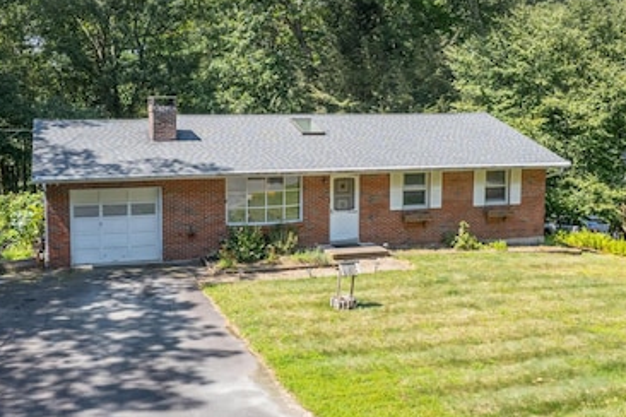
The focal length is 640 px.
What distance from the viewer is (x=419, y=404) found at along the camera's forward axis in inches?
320

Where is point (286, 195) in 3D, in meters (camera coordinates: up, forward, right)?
(0.37, 17.68, -0.75)

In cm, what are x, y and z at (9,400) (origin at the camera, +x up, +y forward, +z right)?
(-246, 817, -390)

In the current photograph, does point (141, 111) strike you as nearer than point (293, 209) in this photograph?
No

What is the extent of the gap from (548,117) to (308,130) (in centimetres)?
927

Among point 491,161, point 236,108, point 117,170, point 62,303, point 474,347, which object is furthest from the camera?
point 236,108

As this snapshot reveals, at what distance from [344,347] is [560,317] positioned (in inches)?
178

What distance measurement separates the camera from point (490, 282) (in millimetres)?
14753

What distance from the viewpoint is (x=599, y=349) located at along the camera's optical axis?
408 inches

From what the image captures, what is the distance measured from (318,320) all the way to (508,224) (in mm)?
10190

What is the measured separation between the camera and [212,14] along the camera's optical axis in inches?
1191

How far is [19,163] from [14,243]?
1120 centimetres

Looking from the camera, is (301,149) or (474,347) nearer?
(474,347)

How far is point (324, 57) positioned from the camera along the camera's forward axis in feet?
98.9

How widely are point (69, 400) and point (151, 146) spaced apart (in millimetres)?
10140

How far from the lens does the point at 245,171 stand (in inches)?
650

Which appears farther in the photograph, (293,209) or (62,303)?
(293,209)

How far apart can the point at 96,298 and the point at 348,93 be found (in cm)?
1881

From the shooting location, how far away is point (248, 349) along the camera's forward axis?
33.7 ft

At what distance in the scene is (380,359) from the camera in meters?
9.65

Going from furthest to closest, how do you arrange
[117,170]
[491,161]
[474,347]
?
[491,161], [117,170], [474,347]

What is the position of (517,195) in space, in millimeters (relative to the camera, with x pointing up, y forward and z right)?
(412, 19800, 6136)

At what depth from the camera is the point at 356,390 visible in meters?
8.52
